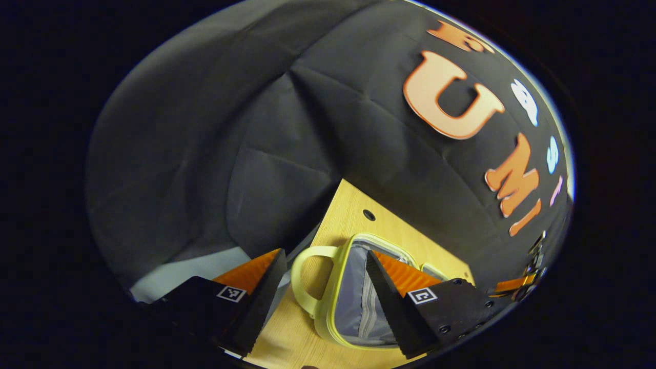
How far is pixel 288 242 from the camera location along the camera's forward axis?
2.718ft

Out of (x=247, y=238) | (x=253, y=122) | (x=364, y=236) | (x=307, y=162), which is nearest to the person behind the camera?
(x=364, y=236)

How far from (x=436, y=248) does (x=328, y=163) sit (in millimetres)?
731

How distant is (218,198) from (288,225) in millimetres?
356

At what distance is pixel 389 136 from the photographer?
1.613ft

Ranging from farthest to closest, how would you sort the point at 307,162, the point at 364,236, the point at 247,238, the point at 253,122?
the point at 247,238, the point at 307,162, the point at 253,122, the point at 364,236

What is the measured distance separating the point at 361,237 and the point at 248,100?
0.53 metres

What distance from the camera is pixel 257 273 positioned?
9.3 centimetres

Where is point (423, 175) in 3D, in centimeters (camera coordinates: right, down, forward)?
(35.7, -5.1, 52.9)

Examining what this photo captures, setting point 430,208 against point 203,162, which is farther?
point 430,208

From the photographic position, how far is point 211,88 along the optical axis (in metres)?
0.25

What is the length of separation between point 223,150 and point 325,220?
41.9 cm

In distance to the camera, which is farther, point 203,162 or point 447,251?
point 447,251

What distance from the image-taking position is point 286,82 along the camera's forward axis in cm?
43.6

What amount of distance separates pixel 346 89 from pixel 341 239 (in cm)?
50.4

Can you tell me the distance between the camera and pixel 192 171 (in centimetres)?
38.1

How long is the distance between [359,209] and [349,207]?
0.05 metres

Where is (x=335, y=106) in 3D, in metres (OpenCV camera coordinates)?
(0.030, -0.301, 0.477)

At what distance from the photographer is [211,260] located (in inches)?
27.90

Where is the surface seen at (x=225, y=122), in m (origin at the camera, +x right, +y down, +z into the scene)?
(-0.302, -0.222, 0.385)

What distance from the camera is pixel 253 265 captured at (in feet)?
0.34

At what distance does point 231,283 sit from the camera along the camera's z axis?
0.248 feet
